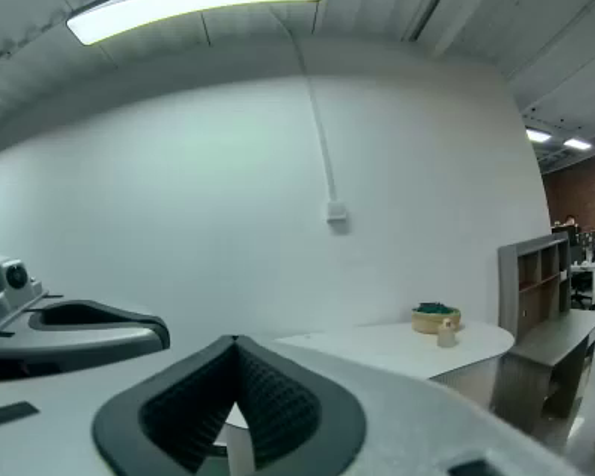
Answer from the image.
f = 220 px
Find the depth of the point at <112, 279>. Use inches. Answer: 38.2 inches.
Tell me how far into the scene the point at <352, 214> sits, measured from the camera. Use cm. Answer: 120.3 centimeters.
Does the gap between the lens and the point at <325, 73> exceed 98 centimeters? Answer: Yes.
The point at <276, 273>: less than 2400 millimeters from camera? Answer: Yes.
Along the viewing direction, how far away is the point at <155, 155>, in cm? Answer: 106.1 centimeters.
